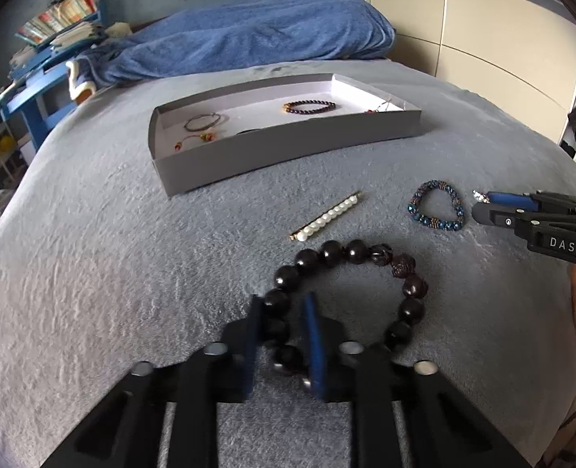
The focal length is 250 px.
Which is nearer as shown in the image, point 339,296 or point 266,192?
point 339,296

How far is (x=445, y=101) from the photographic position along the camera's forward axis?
1.420ft

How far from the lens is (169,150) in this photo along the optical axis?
237mm

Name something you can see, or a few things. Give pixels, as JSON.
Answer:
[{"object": "dark bead bracelet", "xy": [348, 290]}]

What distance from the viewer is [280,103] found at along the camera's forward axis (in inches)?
12.78

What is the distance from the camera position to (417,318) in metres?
0.105

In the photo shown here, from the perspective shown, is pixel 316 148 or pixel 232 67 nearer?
pixel 316 148

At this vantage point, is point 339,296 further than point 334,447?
Yes

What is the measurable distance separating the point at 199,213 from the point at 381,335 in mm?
142

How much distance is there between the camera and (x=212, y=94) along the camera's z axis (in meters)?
0.296

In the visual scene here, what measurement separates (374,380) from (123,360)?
11.8cm

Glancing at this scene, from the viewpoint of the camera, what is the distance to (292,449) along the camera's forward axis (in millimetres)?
70

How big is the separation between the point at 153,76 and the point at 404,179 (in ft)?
3.138

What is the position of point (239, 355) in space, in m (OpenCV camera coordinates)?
(-0.016, 0.040, 0.074)

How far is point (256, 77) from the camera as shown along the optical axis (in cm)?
48.3

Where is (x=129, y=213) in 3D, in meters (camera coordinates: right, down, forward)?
(-0.130, -0.018, 0.172)

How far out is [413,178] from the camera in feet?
0.645

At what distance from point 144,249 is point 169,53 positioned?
94.9 centimetres
